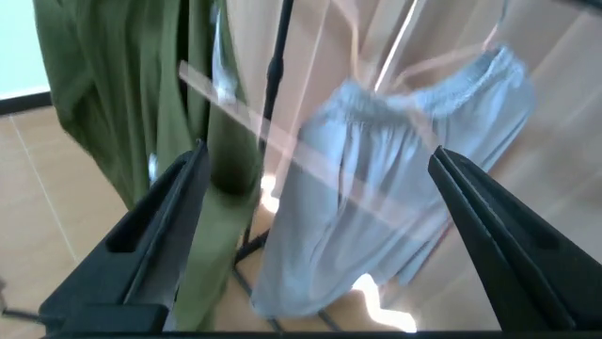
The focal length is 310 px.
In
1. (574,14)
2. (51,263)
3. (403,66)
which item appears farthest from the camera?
(51,263)

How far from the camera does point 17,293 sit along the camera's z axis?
1.066m

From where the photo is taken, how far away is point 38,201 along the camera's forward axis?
4.266 ft

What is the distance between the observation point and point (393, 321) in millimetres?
1081

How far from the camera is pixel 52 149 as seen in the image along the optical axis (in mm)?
1489

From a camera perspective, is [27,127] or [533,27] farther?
[27,127]

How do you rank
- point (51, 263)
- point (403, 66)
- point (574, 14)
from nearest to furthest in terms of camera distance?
1. point (574, 14)
2. point (403, 66)
3. point (51, 263)

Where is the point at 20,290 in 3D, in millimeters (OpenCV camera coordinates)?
(-965, 427, 1072)

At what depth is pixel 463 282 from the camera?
0.846 metres

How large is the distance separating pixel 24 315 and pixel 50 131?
0.937 metres

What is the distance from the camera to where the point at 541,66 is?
1.667ft

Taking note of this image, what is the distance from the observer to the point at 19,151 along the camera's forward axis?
1.453m

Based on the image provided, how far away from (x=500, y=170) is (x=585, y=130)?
15.8 centimetres

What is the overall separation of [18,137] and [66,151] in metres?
0.250

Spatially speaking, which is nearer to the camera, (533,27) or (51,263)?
(533,27)

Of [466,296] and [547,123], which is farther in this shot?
[466,296]

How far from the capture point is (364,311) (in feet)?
3.579

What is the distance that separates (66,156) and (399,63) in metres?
1.559

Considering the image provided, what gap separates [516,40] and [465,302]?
71.3cm

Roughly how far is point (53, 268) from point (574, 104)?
157.7 cm

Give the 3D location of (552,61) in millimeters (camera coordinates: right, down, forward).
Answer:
(417, -173, 497)

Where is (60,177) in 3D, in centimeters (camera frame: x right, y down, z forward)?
(-107.3, 4.2, 139.3)

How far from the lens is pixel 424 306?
1002 millimetres
